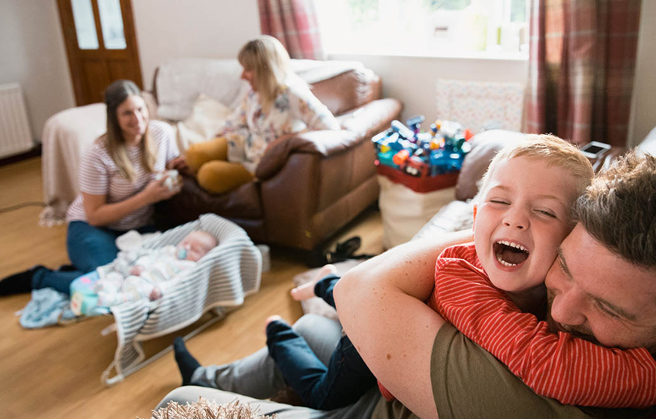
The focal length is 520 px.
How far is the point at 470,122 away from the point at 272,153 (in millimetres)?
1335

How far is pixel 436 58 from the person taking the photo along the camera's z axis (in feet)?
10.5

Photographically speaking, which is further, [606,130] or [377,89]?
[377,89]

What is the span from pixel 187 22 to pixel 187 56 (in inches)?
11.0

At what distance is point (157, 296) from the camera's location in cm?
195

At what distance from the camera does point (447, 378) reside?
74 cm

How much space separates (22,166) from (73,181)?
168 centimetres

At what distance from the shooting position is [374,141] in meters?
2.59

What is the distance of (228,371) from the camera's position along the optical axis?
5.10ft

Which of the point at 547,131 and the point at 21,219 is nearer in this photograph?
the point at 547,131

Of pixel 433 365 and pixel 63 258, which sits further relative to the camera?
pixel 63 258

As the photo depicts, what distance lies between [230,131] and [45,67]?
312cm

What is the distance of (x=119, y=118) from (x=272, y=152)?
72cm

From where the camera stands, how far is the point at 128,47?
473cm

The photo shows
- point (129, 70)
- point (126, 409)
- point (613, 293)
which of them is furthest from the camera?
point (129, 70)

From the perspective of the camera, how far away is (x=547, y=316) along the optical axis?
0.83 m

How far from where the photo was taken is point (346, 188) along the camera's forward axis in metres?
2.81

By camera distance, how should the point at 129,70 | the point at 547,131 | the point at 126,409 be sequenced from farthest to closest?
the point at 129,70
the point at 547,131
the point at 126,409

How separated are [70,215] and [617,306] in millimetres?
2507

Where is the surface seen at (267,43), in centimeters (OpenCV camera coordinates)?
(-33, -89, 278)

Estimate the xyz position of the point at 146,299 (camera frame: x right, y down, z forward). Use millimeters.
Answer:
(-669, 333, 1902)

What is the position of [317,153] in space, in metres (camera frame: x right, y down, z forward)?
(-0.05, -0.26, 2.45)

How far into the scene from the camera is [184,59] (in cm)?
379
